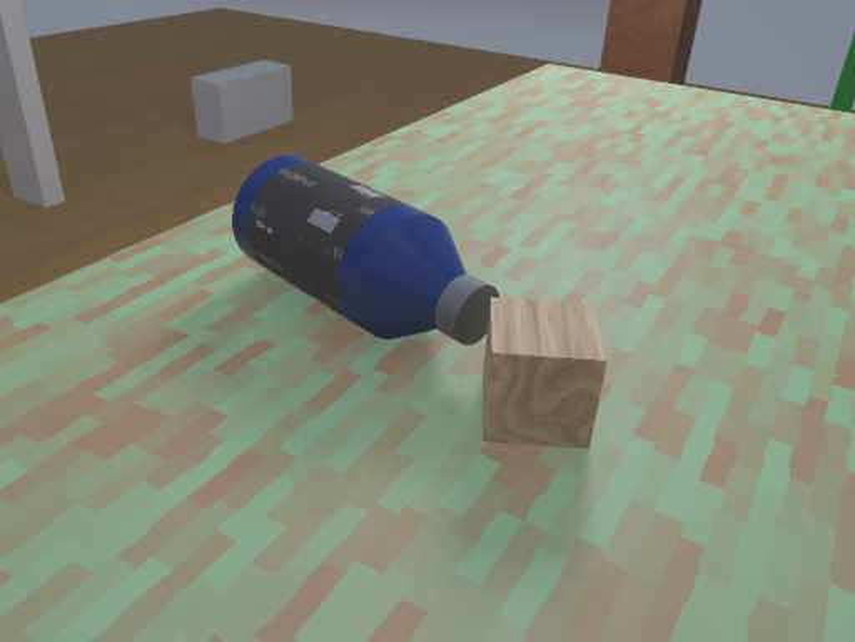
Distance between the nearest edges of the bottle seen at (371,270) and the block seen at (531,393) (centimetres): 0.6
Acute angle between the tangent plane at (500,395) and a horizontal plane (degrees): 90
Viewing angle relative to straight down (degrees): 59
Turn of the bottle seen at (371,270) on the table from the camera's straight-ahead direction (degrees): 46
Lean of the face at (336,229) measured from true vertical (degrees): 45
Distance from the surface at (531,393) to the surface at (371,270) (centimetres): 9.5
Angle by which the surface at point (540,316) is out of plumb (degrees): 90
